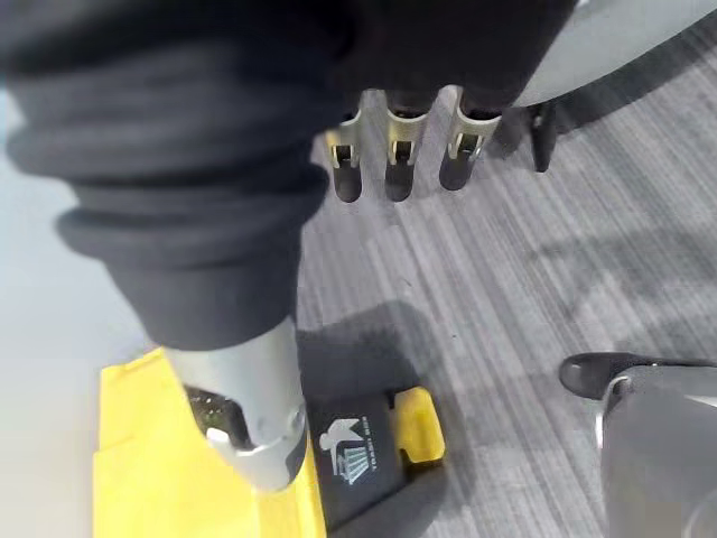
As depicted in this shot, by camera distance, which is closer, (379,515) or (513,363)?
(379,515)

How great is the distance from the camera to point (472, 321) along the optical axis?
1.967ft

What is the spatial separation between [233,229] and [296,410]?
0.050 m

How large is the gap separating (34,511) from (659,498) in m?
0.550

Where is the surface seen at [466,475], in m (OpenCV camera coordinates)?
(0.189, 0.315, 0.545)

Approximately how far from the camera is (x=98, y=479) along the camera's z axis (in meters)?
0.365

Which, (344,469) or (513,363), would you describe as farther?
(513,363)

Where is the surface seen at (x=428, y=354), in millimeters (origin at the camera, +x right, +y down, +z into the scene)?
(145, 137, 624)

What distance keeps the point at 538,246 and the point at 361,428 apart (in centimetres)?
42.5

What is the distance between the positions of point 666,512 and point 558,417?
422 millimetres

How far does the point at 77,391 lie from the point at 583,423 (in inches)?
27.73

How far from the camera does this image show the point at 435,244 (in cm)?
67.0

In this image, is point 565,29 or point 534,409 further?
point 534,409

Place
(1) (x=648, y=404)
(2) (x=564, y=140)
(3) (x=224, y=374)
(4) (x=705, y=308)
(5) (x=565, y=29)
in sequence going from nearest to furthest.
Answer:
1. (3) (x=224, y=374)
2. (1) (x=648, y=404)
3. (5) (x=565, y=29)
4. (4) (x=705, y=308)
5. (2) (x=564, y=140)

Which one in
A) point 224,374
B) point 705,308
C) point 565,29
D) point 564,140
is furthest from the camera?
point 564,140

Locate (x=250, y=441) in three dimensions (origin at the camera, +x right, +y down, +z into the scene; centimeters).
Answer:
(-2.3, 3.7, 7.7)

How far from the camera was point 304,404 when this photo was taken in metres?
0.086

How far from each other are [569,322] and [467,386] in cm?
18.9

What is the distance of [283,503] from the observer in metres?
0.259

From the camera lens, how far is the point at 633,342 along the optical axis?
48.6 centimetres

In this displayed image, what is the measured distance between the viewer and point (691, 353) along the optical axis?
45.2 cm

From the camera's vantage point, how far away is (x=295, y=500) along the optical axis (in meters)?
0.265

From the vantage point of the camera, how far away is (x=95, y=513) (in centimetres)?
35.2
